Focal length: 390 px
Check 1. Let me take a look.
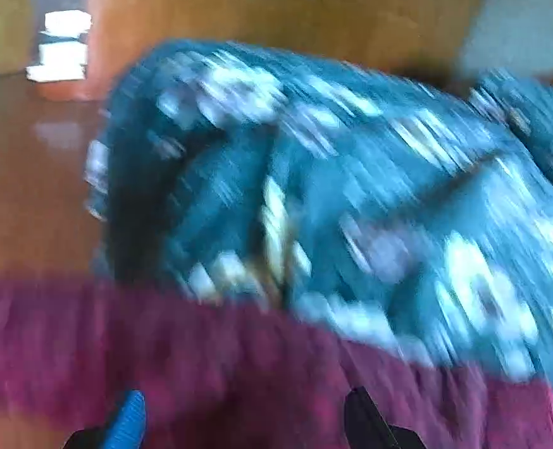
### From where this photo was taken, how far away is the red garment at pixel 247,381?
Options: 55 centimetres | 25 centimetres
25 centimetres

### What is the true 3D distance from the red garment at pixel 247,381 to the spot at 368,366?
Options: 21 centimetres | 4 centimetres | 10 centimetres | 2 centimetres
10 centimetres

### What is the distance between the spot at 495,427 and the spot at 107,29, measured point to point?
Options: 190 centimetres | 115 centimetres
190 centimetres

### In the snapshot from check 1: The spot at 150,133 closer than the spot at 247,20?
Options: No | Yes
Yes

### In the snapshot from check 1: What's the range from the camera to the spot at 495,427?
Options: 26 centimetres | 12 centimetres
26 centimetres

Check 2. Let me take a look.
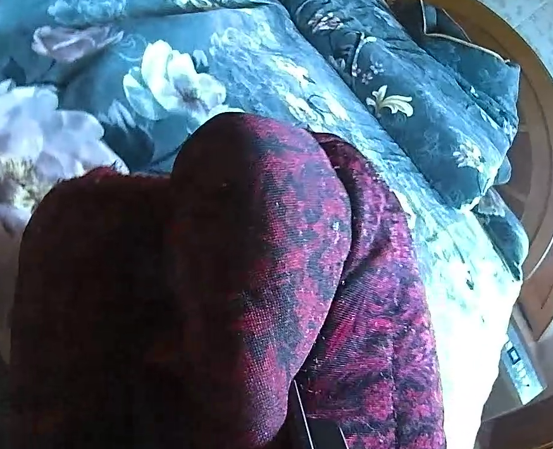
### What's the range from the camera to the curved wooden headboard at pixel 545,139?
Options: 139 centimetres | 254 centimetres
139 centimetres

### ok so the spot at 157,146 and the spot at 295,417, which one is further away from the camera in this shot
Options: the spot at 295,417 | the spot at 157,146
the spot at 157,146

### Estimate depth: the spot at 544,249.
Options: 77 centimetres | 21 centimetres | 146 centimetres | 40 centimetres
146 centimetres

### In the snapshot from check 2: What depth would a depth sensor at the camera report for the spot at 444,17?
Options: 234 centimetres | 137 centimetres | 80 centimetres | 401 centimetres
137 centimetres

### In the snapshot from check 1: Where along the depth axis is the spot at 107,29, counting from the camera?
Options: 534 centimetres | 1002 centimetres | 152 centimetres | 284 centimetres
152 centimetres

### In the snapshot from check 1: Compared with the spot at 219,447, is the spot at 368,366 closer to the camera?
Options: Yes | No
No

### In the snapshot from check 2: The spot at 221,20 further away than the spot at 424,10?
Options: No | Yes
No

